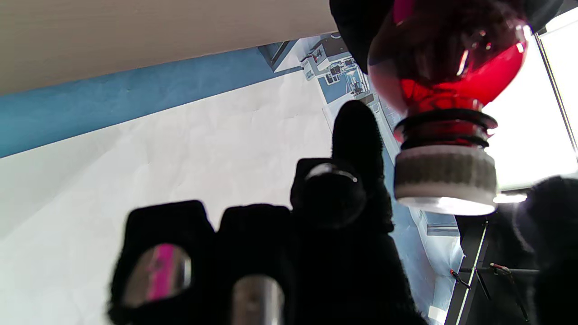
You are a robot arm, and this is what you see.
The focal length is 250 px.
- distance from camera to the spot at pixel column 428, row 304: 104.7 centimetres
- depth of the spot at pixel column 431, row 226: 119.2 centimetres
- the spot at pixel column 428, row 304 → the spot at pixel column 431, row 226 length: 34.3 centimetres
